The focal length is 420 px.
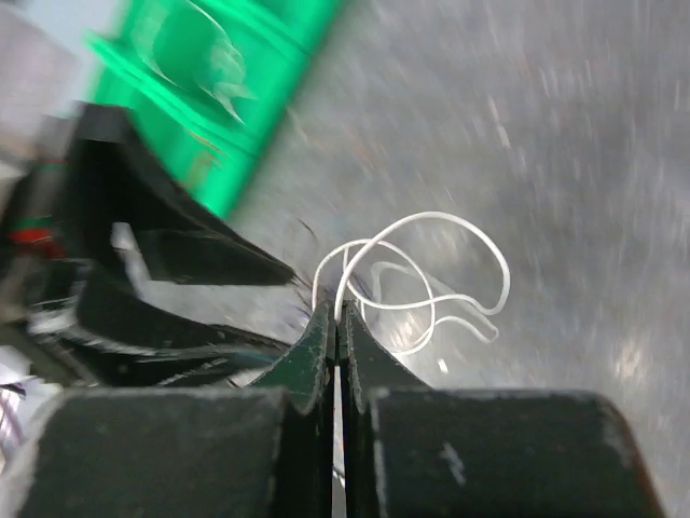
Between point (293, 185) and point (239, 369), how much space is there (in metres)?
0.297

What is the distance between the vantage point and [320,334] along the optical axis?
112 mm

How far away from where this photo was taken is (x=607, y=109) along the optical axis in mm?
315

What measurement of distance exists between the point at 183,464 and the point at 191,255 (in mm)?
187

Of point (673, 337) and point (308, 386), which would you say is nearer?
point (308, 386)

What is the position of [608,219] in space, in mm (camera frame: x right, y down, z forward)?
(198, -30, 311)

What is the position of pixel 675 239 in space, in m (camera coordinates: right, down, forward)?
(0.232, -0.014, 0.291)

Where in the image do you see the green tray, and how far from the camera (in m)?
(244, 119), 0.445 m

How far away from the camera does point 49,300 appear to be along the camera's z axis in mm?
119

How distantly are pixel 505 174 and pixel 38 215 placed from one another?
1.066ft

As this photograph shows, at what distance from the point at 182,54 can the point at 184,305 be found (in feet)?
1.028

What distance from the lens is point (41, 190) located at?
0.427ft

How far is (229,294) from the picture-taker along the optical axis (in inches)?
19.97

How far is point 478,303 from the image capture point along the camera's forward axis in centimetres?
35.8

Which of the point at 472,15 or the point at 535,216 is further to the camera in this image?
the point at 472,15

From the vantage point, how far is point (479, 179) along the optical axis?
0.362m

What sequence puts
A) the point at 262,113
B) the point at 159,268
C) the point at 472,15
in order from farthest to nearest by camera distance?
1. the point at 262,113
2. the point at 472,15
3. the point at 159,268

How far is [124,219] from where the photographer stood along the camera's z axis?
0.181 metres
